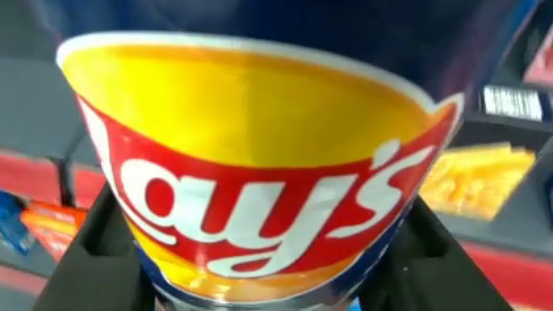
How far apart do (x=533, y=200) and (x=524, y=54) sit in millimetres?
147

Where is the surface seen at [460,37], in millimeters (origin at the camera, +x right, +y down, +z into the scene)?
(18, -12, 44)

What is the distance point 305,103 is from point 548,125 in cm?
22.0

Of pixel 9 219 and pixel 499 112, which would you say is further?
pixel 9 219

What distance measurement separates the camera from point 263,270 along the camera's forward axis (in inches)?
2.59

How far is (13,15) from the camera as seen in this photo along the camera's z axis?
470 mm

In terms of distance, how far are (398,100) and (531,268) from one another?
0.287 m

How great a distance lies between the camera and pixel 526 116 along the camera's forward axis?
0.729 feet

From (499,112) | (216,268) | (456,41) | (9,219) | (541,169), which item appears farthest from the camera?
(9,219)

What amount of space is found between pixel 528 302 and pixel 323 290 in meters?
0.288

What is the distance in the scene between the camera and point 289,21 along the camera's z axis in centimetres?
3.7

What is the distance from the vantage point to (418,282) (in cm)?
7.9

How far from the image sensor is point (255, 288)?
0.228ft

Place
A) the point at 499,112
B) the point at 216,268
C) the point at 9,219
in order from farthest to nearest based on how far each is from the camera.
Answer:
the point at 9,219 → the point at 499,112 → the point at 216,268

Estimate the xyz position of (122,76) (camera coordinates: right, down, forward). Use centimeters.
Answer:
(-1.6, -0.8, 4.3)

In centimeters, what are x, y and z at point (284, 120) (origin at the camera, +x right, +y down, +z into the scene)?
(0.1, -0.4, 4.5)

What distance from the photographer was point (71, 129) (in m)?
0.368

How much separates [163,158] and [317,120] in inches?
0.72

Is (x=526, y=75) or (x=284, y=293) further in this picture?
(x=526, y=75)

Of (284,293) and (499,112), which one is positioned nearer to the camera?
(284,293)

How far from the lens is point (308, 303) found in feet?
0.255

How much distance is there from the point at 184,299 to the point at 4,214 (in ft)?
2.443

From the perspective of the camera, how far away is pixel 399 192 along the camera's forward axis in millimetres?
62
